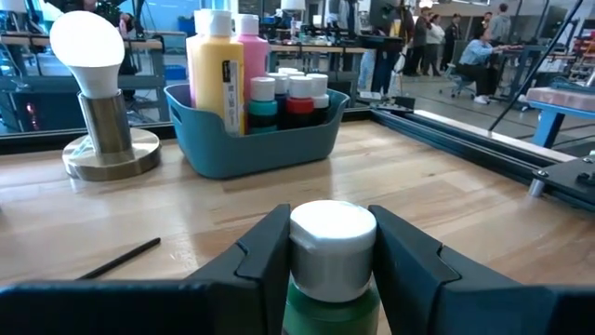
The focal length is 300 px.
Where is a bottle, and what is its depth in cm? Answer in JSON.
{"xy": [216, 52], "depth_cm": 27.8}
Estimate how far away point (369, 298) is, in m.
0.09
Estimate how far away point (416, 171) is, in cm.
35.0
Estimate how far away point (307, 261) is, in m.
0.09
